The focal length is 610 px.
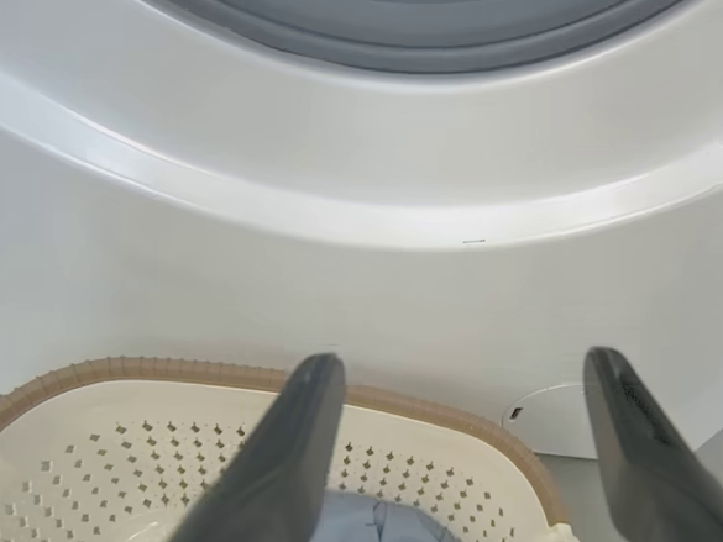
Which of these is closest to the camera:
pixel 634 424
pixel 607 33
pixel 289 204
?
pixel 634 424

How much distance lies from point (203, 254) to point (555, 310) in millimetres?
176

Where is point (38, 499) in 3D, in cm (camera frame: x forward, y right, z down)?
(35.9, -17.0, 12.3)

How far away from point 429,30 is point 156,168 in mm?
130

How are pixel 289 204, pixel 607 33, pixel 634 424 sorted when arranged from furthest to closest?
pixel 289 204 > pixel 607 33 > pixel 634 424

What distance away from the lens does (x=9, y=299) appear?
0.353m

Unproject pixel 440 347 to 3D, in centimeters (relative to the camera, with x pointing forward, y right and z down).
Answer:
(34.7, 4.6, 4.5)

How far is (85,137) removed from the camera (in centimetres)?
26.8

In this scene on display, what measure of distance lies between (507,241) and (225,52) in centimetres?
13.9

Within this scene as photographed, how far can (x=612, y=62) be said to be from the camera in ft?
0.705

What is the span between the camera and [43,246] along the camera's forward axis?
1.028 ft

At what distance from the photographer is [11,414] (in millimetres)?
323

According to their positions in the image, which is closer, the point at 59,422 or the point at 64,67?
the point at 64,67

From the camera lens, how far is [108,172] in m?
0.271

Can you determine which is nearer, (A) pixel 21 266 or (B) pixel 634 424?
(B) pixel 634 424

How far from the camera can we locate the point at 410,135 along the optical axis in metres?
0.252

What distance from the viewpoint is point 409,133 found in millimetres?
251

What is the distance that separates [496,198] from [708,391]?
216 mm

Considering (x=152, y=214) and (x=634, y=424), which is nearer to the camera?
(x=634, y=424)

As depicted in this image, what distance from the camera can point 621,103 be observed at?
8.90 inches

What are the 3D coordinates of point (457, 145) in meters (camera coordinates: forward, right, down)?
(0.251, 0.040, -0.053)

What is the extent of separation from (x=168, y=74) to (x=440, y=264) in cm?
13.8

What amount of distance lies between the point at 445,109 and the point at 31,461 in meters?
0.277
